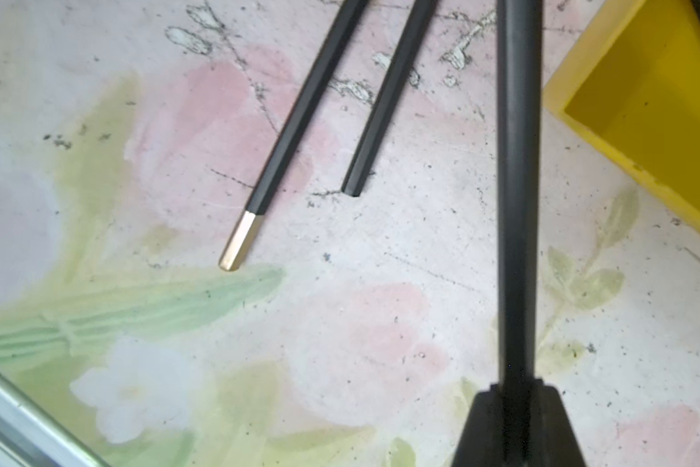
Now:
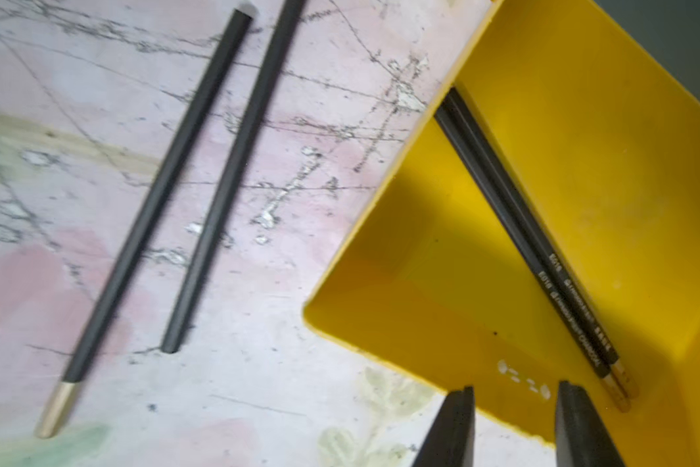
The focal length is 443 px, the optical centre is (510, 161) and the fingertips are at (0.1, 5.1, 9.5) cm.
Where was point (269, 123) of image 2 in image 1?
out of view
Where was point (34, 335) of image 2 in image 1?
[219, 160]
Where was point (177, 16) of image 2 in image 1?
out of view
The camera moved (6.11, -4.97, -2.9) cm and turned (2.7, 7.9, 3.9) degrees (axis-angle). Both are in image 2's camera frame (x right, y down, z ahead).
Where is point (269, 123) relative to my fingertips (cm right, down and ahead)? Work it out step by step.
Same point in image 1: out of view, so can't triangulate
Estimated depth ≈ 18.8 cm
Right of the camera = (x − centre x) × depth ÷ focal length = (269 − 510) × 18.8 ÷ 443 = -10.2 cm
Down from the camera = (y − centre y) × depth ÷ focal length = (123 − 161) × 18.8 ÷ 443 = -1.6 cm
Offset = (right, down, depth) − fingertips = (-10.2, -1.6, 18.8) − (0.1, 5.1, 9.5) = (-10.3, -6.7, 9.3) cm
Would closing now pinch that exact spot? no
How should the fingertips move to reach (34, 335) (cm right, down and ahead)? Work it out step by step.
Same point in image 1: (219, 160)
Lens distortion: small, but non-square pixels can throw off triangulation
Estimated depth ≈ 17.7 cm
Right of the camera ≈ -19.1 cm
Down from the camera ≈ 6.5 cm
Offset = (right, down, depth) − fingertips = (-19.1, 6.5, 17.7) − (0.1, 5.1, 9.5) = (-19.2, 1.4, 8.2) cm
Would closing now pinch that exact spot? no
